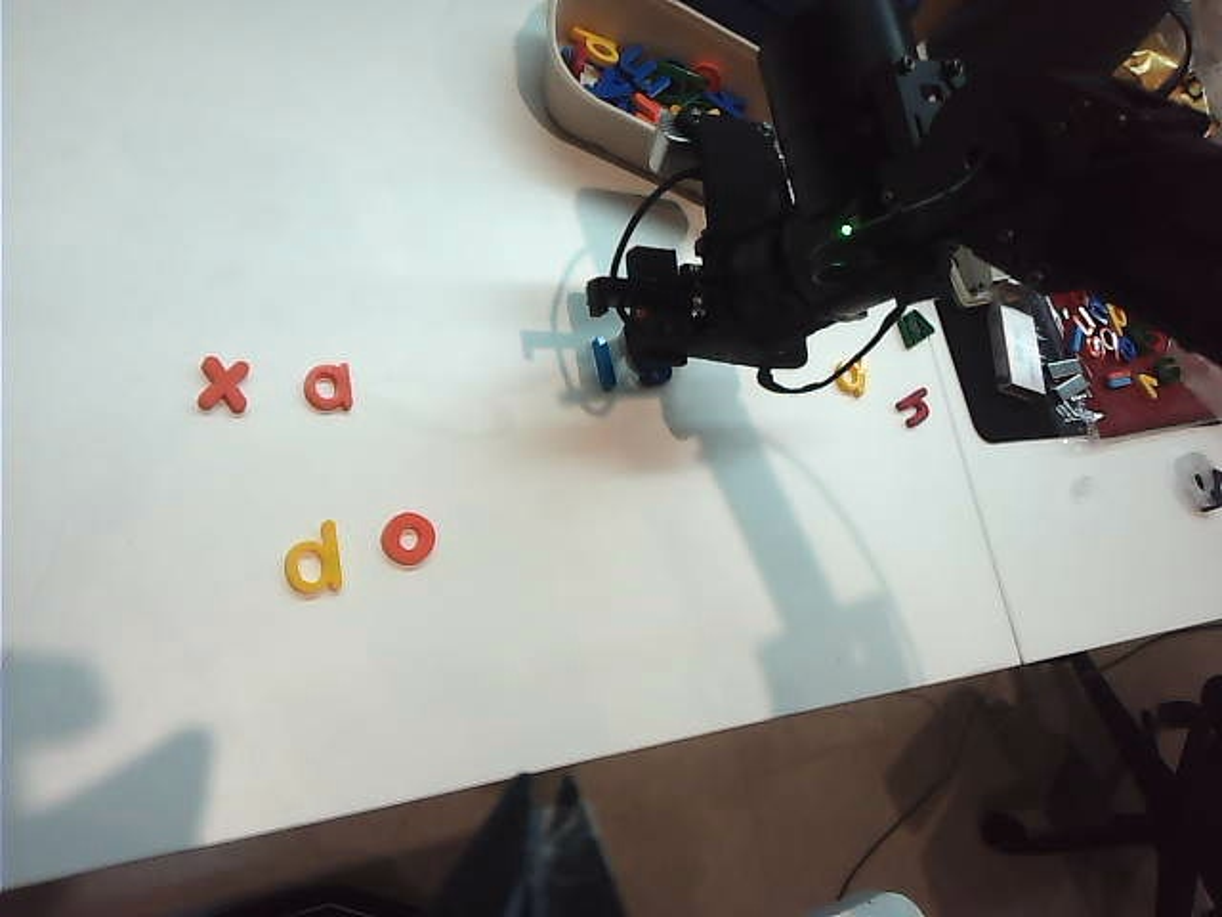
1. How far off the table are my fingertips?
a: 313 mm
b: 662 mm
a
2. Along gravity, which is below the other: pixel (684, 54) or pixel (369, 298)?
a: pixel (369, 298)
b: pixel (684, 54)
a
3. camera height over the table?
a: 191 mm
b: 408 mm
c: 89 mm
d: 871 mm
b
